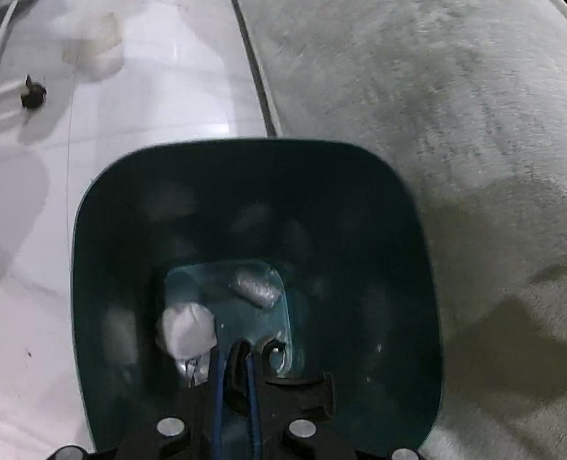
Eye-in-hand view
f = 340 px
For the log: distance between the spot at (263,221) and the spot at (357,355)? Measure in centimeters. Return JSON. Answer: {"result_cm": 16.3}
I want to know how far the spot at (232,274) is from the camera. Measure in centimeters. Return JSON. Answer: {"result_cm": 43.9}
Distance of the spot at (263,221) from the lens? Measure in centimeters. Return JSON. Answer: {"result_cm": 33.3}
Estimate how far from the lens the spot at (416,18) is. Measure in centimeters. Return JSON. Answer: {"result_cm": 18.7}
